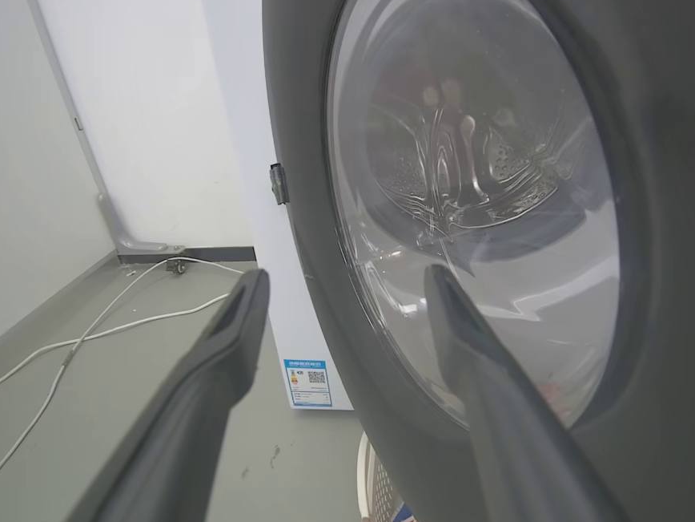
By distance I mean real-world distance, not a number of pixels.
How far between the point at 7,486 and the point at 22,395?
0.243m

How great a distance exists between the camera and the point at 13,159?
937mm

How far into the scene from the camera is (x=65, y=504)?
2.021ft

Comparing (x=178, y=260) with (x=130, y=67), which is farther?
(x=178, y=260)

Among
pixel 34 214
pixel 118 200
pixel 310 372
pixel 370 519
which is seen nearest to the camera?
pixel 370 519

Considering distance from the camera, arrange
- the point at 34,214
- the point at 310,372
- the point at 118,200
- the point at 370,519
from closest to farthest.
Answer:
the point at 370,519, the point at 310,372, the point at 34,214, the point at 118,200

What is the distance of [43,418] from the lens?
79.8 cm

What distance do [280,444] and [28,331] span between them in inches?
30.28

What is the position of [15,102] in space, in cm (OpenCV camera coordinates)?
(-79.8, -38.1, 93.0)

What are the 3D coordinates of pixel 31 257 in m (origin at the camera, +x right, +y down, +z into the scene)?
(-0.797, -0.008, 0.998)

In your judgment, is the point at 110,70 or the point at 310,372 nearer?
the point at 310,372

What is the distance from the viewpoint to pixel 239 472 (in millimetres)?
648

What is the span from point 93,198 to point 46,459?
2.463ft

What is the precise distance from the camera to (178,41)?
3.158 ft

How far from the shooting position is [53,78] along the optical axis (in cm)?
102.6

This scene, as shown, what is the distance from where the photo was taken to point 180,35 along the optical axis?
95.6 cm

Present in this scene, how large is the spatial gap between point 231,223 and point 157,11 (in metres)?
0.575

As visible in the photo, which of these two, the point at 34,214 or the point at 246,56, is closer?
the point at 246,56

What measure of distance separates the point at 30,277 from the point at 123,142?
0.432 m

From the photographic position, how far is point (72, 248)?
111.6 centimetres

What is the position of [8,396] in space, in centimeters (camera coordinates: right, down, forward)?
(-74.1, 29.6, 86.1)

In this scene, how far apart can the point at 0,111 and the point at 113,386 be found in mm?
689

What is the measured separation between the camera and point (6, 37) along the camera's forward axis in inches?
35.25
